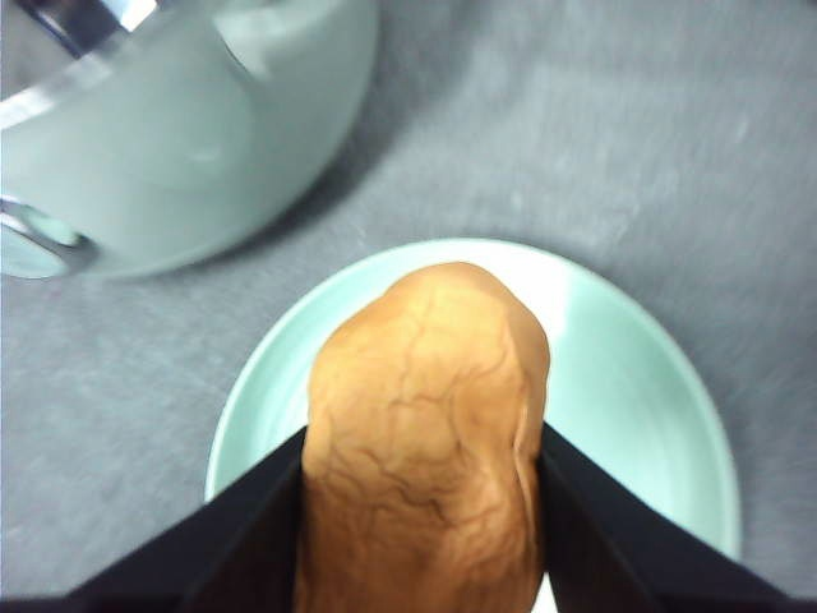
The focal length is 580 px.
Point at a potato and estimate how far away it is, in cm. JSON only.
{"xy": [421, 514], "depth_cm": 9.0}
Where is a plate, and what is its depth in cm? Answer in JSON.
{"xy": [628, 399], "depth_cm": 23.7}
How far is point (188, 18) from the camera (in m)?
0.18
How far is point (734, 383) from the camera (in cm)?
23.9
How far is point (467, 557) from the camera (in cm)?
8.9
